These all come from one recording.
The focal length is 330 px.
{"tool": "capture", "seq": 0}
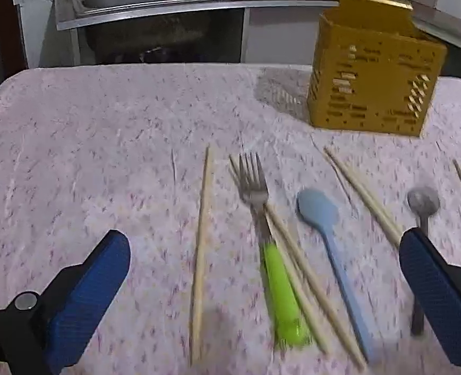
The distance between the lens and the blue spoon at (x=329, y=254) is 24.6 cm.
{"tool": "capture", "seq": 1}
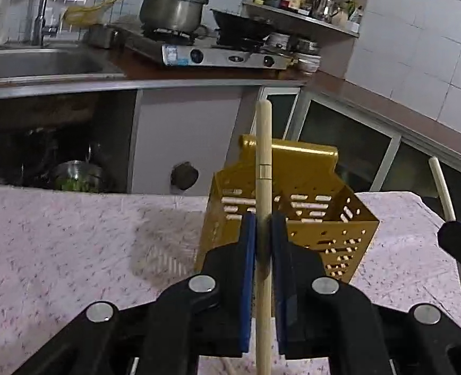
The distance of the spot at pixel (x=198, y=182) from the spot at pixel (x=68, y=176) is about 58.0 cm.
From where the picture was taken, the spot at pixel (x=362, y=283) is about 39.2 cm away.
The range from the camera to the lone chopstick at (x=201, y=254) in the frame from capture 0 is 24.2 cm.
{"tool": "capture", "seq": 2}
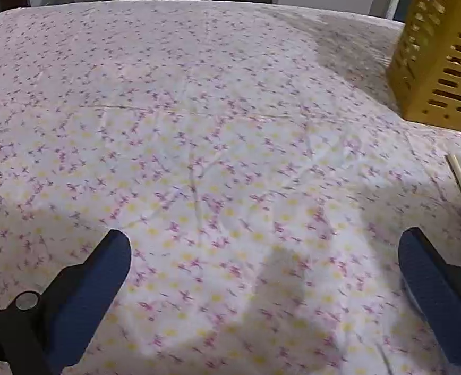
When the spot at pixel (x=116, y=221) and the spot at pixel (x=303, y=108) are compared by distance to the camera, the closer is the spot at pixel (x=116, y=221).
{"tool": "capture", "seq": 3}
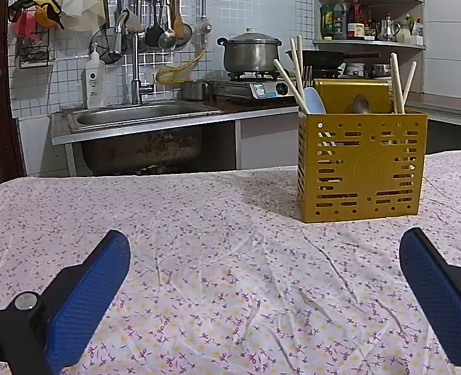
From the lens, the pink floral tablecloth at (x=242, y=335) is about 22.4 cm away.
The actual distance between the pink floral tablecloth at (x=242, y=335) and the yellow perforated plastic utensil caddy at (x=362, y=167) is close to 23.3 cm.
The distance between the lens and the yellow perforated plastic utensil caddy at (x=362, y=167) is 35.4 cm.
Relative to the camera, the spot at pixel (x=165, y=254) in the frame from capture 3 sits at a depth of 32.7 cm.
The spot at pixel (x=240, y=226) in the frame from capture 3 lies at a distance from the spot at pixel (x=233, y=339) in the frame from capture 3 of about 16.7 cm.
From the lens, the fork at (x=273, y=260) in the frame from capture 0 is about 23.3 cm away.
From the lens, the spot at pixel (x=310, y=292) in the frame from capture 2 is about 15.3 cm away.
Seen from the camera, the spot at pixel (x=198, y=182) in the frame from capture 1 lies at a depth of 147.2 cm.
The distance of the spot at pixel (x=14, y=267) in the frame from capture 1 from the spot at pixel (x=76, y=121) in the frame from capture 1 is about 73.5 cm.
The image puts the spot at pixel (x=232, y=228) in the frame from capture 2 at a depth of 17.3 cm.
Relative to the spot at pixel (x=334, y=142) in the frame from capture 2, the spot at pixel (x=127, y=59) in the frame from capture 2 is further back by 4.6 cm.
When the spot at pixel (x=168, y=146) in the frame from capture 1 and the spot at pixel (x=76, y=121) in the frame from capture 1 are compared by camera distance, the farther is the spot at pixel (x=168, y=146) in the frame from capture 1.
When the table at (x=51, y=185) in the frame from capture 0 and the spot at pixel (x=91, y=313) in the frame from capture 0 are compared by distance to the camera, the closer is the spot at pixel (x=91, y=313) in the frame from capture 0.
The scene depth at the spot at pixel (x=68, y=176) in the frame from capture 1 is 112.3 cm.
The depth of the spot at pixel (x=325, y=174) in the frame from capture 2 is 19.7 cm.
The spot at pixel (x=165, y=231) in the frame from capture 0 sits 25.9 cm from the camera.
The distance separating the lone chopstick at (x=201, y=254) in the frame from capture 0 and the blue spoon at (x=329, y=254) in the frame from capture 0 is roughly 9.9 cm.
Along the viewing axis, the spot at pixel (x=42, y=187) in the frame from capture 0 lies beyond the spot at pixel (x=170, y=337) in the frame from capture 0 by 8.7 cm.
